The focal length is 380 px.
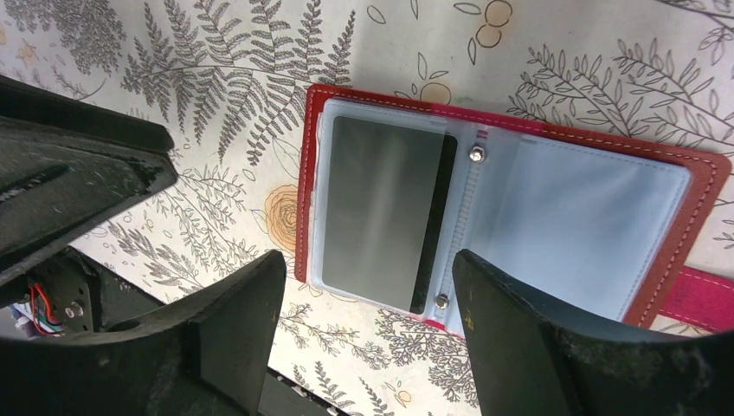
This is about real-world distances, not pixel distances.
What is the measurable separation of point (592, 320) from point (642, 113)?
89 millimetres

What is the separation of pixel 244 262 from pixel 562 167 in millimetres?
180

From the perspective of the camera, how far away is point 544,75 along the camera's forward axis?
0.446 ft

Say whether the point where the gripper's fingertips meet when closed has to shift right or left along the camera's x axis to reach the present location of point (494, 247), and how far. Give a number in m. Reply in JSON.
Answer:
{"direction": "right", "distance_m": 0.052}

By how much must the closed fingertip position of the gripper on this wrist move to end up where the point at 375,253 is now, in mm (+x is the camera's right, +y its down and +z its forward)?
(3, 1, 28)

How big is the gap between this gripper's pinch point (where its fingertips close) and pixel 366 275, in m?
0.036

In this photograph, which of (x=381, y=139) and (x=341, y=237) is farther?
(x=341, y=237)

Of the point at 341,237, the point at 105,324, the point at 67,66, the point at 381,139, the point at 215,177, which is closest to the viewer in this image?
the point at 381,139

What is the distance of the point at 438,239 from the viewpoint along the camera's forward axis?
0.163 meters

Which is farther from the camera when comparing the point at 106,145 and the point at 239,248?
the point at 239,248

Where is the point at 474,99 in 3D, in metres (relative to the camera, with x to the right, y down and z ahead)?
(0.041, -0.045, 0.148)

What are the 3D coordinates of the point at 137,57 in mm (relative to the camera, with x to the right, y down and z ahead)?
(-134, -88, 212)

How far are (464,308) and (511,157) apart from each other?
59 millimetres

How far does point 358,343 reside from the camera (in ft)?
0.696

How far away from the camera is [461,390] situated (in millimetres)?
194

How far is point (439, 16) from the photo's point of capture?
0.144m

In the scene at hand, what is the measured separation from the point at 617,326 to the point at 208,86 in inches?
8.06

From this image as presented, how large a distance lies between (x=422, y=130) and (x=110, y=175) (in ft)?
0.406

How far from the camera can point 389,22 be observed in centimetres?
15.2

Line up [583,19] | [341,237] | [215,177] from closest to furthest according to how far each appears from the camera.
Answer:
1. [583,19]
2. [341,237]
3. [215,177]

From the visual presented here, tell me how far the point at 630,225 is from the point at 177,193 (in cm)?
23.7

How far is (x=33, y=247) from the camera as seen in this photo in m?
0.136

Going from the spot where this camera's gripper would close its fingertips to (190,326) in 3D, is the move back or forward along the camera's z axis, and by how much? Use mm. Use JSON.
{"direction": "back", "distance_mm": 73}

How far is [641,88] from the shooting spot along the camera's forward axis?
126 mm

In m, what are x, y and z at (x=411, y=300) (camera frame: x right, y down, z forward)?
(0.020, 0.042, 0.179)

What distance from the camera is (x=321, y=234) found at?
18.4 centimetres

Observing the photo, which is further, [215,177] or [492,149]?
[215,177]
